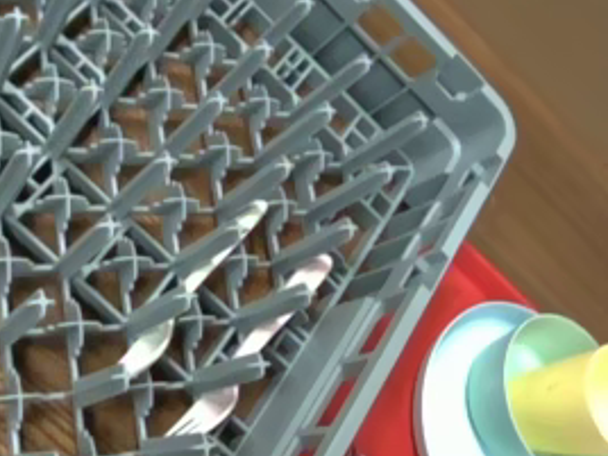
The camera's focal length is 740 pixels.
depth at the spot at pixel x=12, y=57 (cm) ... 39.1
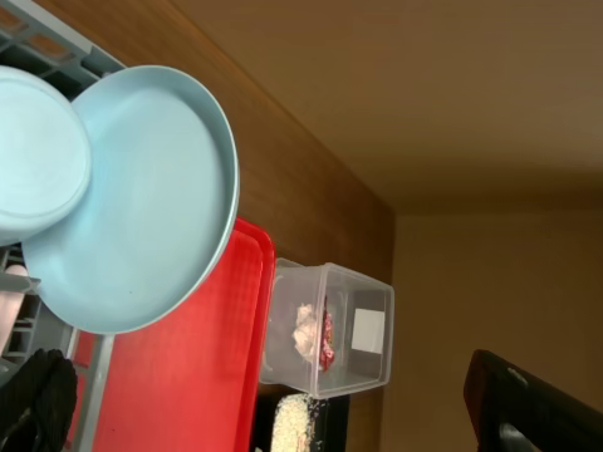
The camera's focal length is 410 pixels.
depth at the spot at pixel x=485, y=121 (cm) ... 64.6
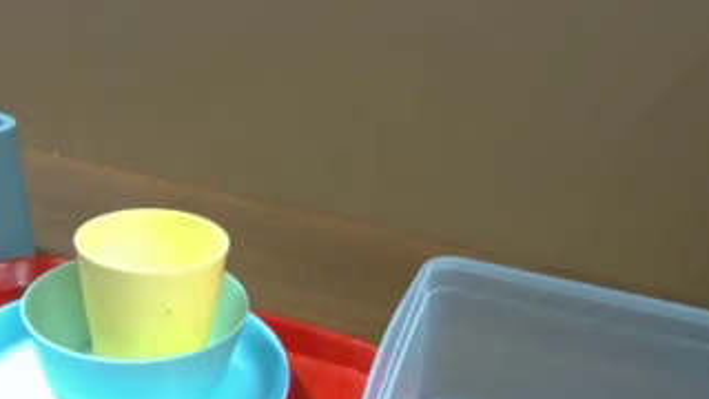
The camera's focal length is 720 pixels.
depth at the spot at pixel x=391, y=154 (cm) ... 61.2
